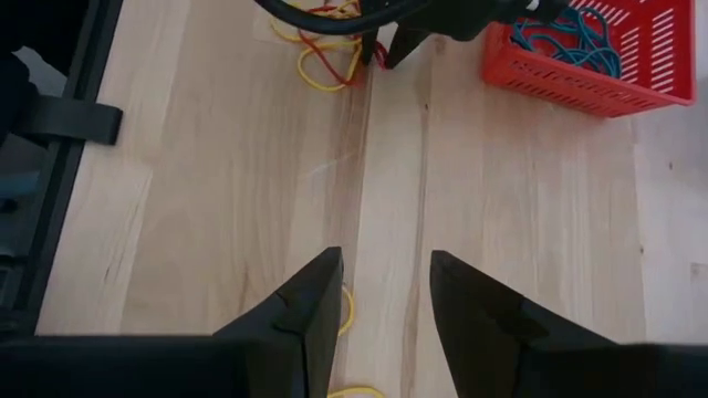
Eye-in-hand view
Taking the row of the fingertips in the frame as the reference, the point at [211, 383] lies below it.
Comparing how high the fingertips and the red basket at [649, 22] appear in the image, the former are lower.
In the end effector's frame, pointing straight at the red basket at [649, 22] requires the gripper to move up.
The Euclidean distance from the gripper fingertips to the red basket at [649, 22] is 34.1 cm.
